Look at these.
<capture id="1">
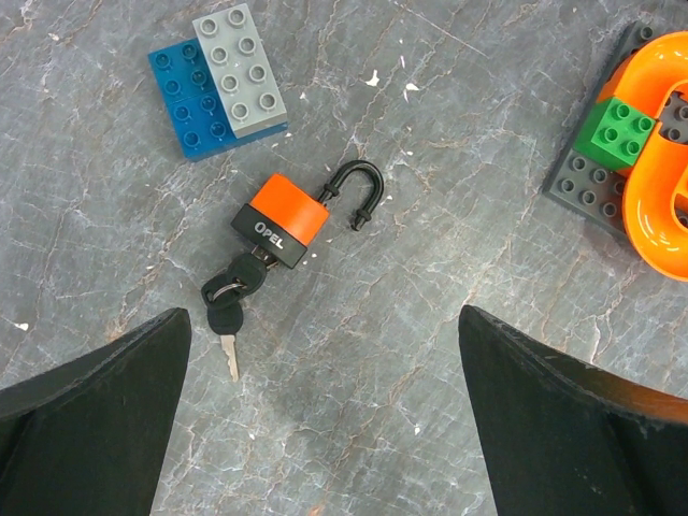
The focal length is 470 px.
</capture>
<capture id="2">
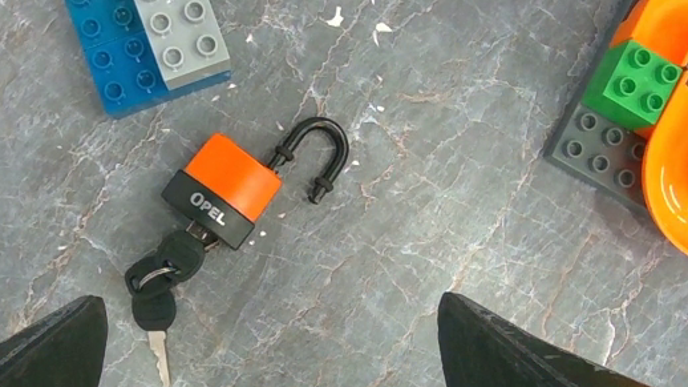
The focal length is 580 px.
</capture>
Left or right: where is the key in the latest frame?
left
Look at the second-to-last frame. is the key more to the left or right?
left
